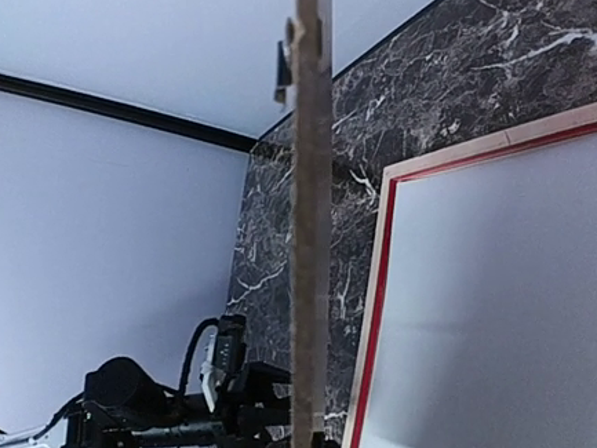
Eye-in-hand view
(1) Compare the spot at pixel [15, 357] with the spot at pixel [524, 436]: which one is closer to the camera?
Solution: the spot at pixel [524, 436]
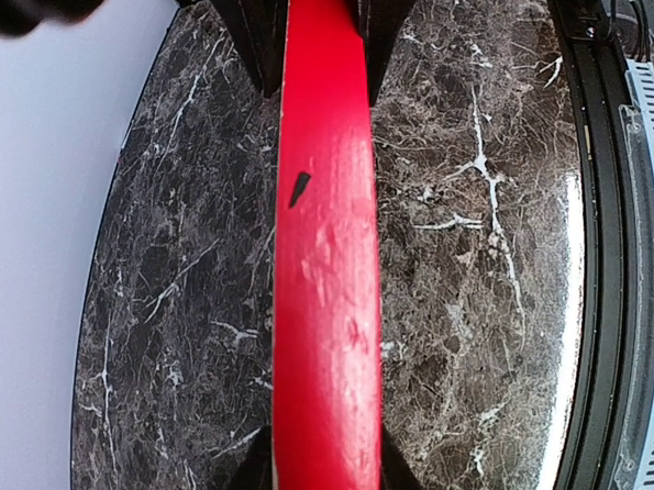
(2) Compare the spot at pixel [446, 132] with the red rail at [323, 260]: which one is closer to the camera?
Solution: the red rail at [323, 260]
